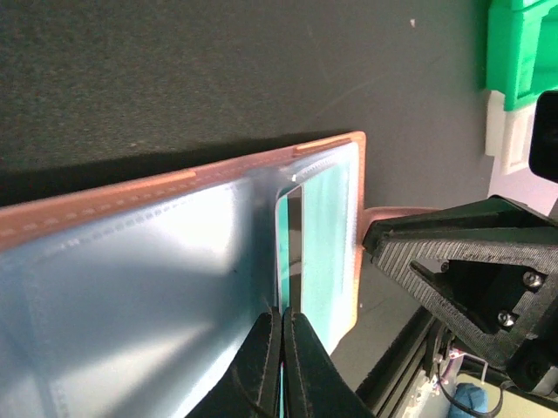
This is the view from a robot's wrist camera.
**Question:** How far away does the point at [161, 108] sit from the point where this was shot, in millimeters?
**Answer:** About 78mm.

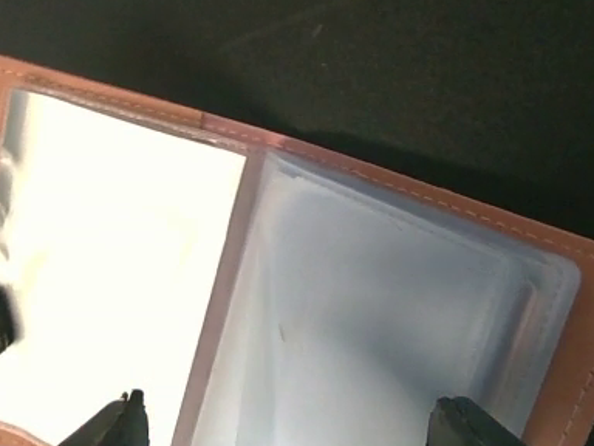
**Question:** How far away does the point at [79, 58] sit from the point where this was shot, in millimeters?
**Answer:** About 188mm.

